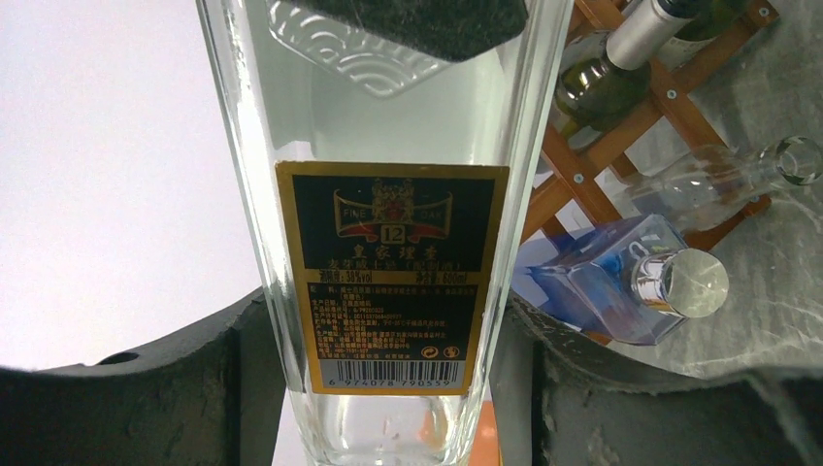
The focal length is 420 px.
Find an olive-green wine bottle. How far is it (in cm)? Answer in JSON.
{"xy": [604, 75], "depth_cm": 29.3}
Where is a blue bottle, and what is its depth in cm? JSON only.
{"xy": [624, 282], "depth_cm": 23.3}
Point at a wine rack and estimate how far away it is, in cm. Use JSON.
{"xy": [570, 184], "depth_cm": 33.2}
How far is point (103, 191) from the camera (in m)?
0.505
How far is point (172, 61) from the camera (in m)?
0.514
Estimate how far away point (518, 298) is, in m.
0.121
